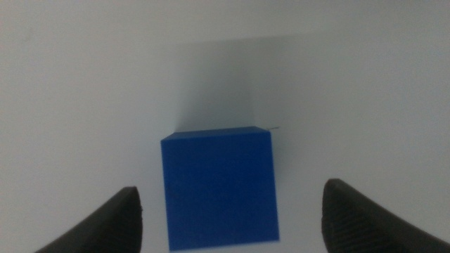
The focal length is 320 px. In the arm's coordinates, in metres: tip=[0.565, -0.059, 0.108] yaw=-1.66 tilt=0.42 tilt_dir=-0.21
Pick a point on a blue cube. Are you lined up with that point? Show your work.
Blue cube: pixel (218, 162)
Where the gripper would land: (235, 196)
Offset right in the image ≈ -0.006 m
Offset up in the image ≈ 0.014 m
Image right, in the arm's axes = (cos(yaw), sin(yaw)) = (cos(-1.66), sin(-1.66)) = (-0.089, -0.996)
Image up, in the arm's axes = (-sin(yaw), cos(yaw)) = (0.996, -0.089)
Move = offset right * image right + offset up * image up = -0.006 * (-0.089, -0.996) + 0.014 * (0.996, -0.089) = (0.014, 0.005) m
Target = tip + move = (0.565, -0.059) + (0.014, 0.005) = (0.579, -0.054) m
Distance to move = sqrt(0.014^2 + 0.005^2) = 0.015 m
Lined up (within 0.02 m)? 0.015 < 0.02, so yes
